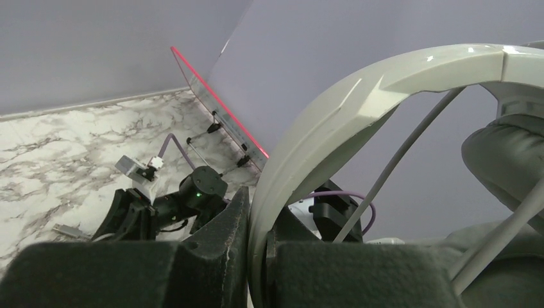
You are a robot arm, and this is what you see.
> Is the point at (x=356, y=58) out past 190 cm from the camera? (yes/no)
no
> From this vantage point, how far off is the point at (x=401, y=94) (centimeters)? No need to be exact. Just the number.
8
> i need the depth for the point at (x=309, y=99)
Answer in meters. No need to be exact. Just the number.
0.89
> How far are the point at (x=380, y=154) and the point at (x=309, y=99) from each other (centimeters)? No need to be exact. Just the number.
28
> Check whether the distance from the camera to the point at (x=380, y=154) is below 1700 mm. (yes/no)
yes
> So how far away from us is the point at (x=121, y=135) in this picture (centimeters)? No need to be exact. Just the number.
74
